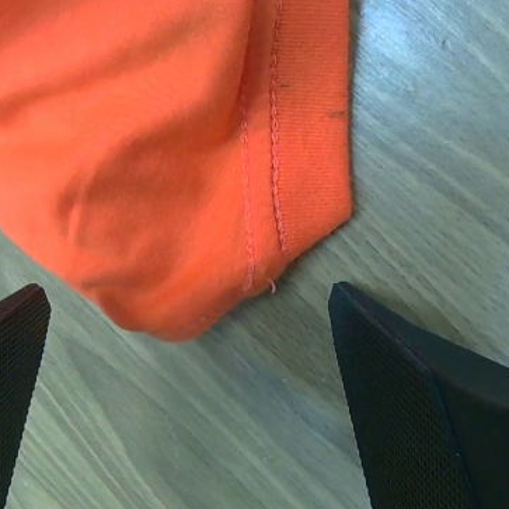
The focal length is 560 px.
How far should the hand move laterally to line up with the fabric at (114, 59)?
0.017 m left

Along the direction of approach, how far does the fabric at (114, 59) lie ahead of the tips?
roughly 0.037 m

